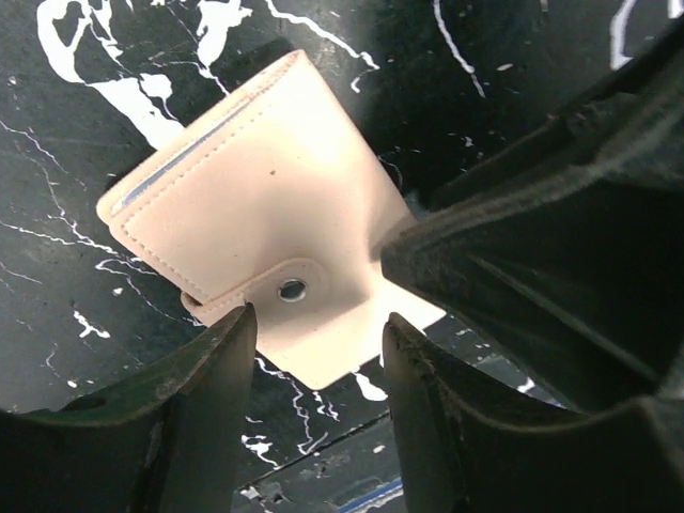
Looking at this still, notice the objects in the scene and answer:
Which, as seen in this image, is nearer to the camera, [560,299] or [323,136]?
[560,299]

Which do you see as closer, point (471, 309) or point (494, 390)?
point (494, 390)

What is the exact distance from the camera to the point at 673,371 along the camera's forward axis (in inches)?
3.28

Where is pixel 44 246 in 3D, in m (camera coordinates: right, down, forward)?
(-0.096, -0.003, 0.144)

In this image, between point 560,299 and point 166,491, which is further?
point 560,299

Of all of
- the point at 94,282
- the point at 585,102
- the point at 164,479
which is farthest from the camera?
the point at 94,282

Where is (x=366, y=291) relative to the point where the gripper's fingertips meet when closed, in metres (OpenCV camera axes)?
(0.017, -0.007, 0.012)

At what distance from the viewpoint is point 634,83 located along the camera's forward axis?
0.353ft

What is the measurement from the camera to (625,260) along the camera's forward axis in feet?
0.298

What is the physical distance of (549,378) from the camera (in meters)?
0.111

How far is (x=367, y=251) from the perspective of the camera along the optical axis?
0.501ft

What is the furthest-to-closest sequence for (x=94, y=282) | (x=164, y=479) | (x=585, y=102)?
(x=94, y=282) > (x=585, y=102) > (x=164, y=479)

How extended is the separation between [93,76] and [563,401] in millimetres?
145

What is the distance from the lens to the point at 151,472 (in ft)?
0.200

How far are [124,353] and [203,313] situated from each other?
2.00 inches

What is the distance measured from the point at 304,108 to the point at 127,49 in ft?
0.163

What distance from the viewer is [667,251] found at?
0.277 ft

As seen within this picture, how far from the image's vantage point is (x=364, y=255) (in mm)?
153

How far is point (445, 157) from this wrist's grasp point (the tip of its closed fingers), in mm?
72

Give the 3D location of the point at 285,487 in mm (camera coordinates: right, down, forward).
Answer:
(-32, 131, 259)

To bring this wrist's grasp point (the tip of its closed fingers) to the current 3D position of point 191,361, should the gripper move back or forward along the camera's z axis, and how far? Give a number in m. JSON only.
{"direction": "back", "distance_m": 0.054}

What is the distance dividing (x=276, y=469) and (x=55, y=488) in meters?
0.221

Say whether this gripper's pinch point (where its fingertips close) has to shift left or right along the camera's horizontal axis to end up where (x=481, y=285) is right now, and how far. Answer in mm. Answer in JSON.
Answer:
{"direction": "right", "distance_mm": 44}

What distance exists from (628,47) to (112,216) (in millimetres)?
175

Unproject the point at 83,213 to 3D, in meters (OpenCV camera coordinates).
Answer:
(-0.081, -0.014, 0.142)

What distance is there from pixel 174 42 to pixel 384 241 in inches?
3.33

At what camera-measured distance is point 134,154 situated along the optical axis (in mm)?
136
